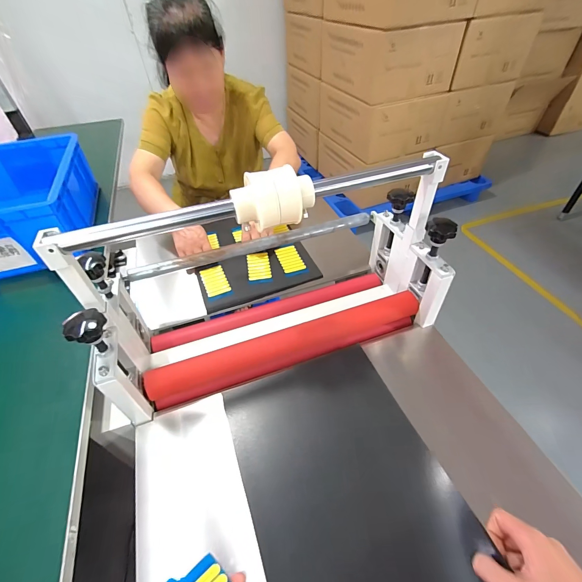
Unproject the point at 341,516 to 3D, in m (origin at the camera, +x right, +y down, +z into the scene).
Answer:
(0.065, 0.293, 0.405)

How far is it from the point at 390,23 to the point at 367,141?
0.493 meters

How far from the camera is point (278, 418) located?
49.3 cm

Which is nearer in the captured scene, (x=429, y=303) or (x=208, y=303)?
(x=429, y=303)

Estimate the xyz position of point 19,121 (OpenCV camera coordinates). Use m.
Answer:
(-1.059, -0.660, 1.218)

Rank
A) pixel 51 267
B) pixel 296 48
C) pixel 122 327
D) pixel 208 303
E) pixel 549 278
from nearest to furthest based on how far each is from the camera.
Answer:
pixel 51 267 < pixel 122 327 < pixel 208 303 < pixel 549 278 < pixel 296 48

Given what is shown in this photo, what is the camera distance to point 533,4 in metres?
1.489

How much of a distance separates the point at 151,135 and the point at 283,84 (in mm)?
1990

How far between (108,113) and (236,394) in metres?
2.604

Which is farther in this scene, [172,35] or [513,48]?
[513,48]

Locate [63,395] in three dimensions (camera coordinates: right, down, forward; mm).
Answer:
(-335, 154, 461)

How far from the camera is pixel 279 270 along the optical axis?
2.412ft

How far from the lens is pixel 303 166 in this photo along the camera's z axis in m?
2.402

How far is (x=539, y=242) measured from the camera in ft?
5.472

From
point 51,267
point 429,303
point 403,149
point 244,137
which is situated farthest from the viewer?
point 403,149

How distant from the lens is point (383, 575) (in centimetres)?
35.8

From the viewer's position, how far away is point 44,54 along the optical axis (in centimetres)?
186.1

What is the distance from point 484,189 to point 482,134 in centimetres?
36.2

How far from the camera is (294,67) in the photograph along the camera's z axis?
2.146 m

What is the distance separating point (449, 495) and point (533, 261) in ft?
5.575

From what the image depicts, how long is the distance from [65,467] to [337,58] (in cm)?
201.4

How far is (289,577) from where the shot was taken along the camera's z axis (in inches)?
14.39

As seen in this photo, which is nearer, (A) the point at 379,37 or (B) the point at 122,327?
(B) the point at 122,327
